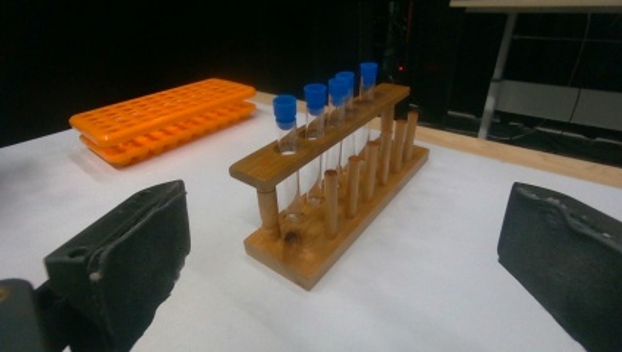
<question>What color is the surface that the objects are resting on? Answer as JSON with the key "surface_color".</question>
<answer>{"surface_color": "white"}</answer>
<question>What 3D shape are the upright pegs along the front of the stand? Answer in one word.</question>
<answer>Cylinder</answer>
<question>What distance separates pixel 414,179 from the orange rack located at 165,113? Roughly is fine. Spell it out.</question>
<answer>Thirty-four centimetres.</answer>
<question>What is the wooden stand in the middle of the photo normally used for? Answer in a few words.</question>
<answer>Holding test tubes upright</answer>
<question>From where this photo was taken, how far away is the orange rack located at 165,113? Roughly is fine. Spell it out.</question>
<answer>Forty-four centimetres.</answer>
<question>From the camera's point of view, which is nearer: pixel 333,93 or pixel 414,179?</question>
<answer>Pixel 333,93.</answer>
